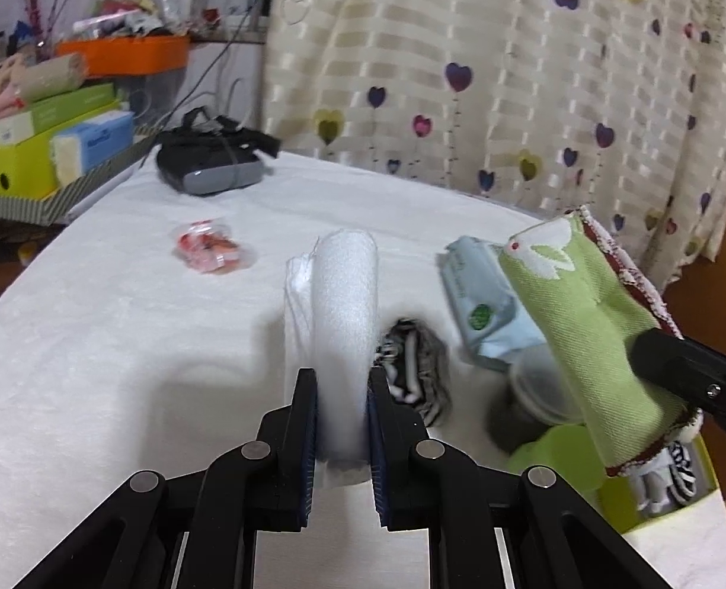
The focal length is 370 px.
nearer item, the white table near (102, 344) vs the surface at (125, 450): The surface at (125, 450)
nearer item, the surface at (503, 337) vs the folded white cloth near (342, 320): The folded white cloth near (342, 320)
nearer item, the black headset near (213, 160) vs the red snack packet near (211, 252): The red snack packet
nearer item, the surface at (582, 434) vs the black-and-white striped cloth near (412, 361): The surface at (582, 434)
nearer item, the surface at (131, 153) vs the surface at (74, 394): The surface at (74, 394)
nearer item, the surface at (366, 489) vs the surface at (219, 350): The surface at (366, 489)
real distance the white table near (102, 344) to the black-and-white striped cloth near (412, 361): 9.1 inches
